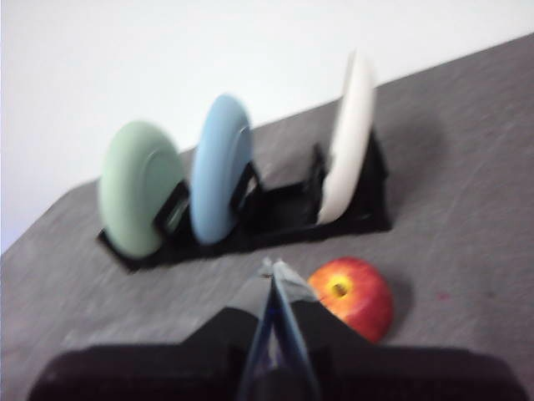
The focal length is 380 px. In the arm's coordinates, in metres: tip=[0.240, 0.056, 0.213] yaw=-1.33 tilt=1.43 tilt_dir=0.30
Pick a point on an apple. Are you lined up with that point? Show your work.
Apple: pixel (355, 295)
Spot straight below the gripper: below the image
Gap right in the image ≈ 0.015 m
Gap up in the image ≈ 0.117 m
Image right, in the arm's axes = (cos(yaw), sin(yaw)) = (cos(-1.33), sin(-1.33)) = (0.238, -0.971)
Image up, in the arm's axes = (-sin(yaw), cos(yaw)) = (0.971, 0.238)
Move = gap right * image right + gap up * image up = 0.015 * (0.238, -0.971) + 0.117 * (0.971, 0.238) = (0.117, 0.013) m
New position = tip + move = (0.240, 0.056) + (0.117, 0.013) = (0.357, 0.069) m
Length of the move = sqrt(0.117^2 + 0.013^2) = 0.118 m
Lined up (within 0.02 m)? 0.118 >= 0.02, so no
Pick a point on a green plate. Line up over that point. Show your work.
Green plate: pixel (138, 188)
Spot straight below the gripper: below the image
Gap right in the image ≈ -0.206 m
Gap up in the image ≈ 0.311 m
Image right, in the arm's axes = (cos(yaw), sin(yaw)) = (cos(-1.33), sin(-1.33)) = (0.238, -0.971)
Image up, in the arm's axes = (-sin(yaw), cos(yaw)) = (0.971, 0.238)
Move = gap right * image right + gap up * image up = -0.206 * (0.238, -0.971) + 0.311 * (0.971, 0.238) = (0.253, 0.274) m
New position = tip + move = (0.240, 0.056) + (0.253, 0.274) = (0.493, 0.330) m
Length of the move = sqrt(0.253^2 + 0.274^2) = 0.373 m
Lined up to begin with (within 0.02 m)? 0.373 >= 0.02, so no
